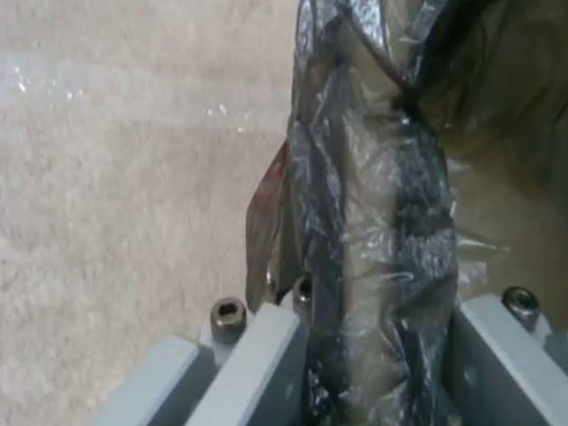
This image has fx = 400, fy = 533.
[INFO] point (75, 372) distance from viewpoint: 29.6 cm
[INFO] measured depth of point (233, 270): 34.3 cm
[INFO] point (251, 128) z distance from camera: 38.7 cm
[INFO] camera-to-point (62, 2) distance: 38.0 cm
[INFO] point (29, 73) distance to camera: 35.4 cm
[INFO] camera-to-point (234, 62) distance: 40.2 cm
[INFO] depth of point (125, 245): 32.8 cm
